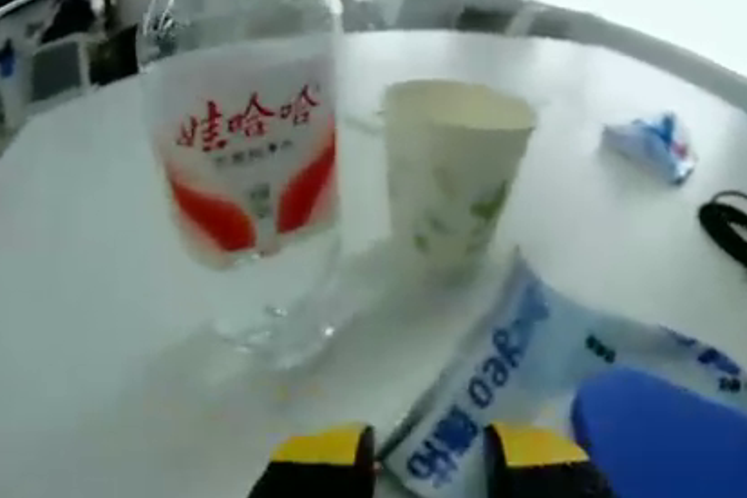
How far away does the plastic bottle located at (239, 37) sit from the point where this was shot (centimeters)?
6.5 cm.

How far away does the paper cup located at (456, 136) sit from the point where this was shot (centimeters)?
13.3 cm.

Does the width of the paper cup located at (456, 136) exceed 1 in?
Yes

